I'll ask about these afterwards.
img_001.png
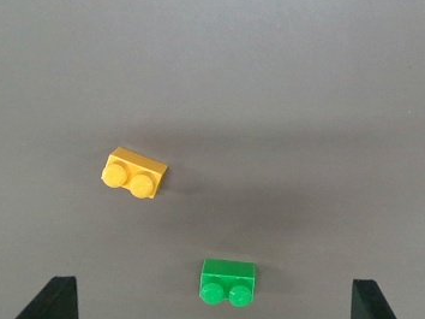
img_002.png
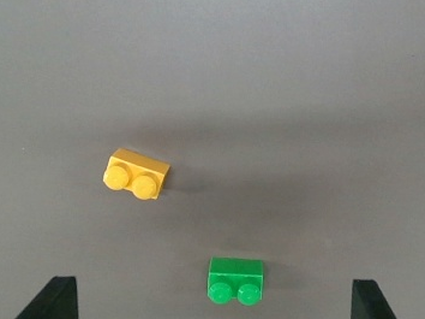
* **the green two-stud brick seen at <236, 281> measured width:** 63 mm.
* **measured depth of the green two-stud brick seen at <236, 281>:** 527 mm.
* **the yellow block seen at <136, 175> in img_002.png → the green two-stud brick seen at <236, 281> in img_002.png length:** 165 mm.
